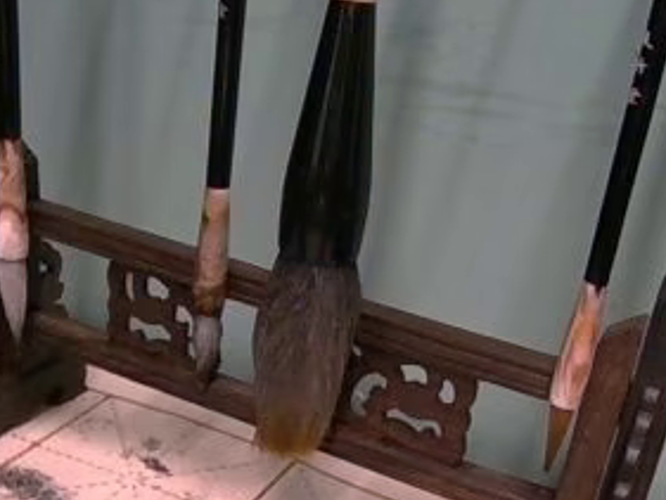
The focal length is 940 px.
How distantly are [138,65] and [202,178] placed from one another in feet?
0.199

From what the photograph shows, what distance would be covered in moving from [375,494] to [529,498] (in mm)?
103

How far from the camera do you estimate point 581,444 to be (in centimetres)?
27.0

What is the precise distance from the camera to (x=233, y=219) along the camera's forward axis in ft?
1.475

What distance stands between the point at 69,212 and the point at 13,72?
0.054m

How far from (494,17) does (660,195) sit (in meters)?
0.095

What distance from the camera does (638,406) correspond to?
10.12 inches

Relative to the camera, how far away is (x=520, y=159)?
1.246 feet

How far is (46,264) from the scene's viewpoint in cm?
38.4

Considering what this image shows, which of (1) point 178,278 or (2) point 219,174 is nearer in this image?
(2) point 219,174

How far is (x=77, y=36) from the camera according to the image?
0.459 metres

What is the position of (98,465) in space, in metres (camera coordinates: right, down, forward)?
(-0.096, 0.089, 0.376)

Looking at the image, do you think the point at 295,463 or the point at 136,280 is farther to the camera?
the point at 295,463

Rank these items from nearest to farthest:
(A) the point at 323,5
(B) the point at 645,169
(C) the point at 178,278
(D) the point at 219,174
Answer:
1. (D) the point at 219,174
2. (C) the point at 178,278
3. (B) the point at 645,169
4. (A) the point at 323,5

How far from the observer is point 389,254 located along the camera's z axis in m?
0.412

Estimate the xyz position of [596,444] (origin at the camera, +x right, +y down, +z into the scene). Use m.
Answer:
(0.077, 0.057, 0.266)

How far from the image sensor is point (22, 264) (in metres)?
0.346

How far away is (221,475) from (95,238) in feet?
0.364

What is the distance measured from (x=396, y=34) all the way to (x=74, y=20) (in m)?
0.166

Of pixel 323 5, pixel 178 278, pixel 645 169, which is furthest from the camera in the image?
pixel 323 5

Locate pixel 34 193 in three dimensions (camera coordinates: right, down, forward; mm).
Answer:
(-113, -21, 356)

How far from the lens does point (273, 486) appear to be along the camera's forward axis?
376 millimetres
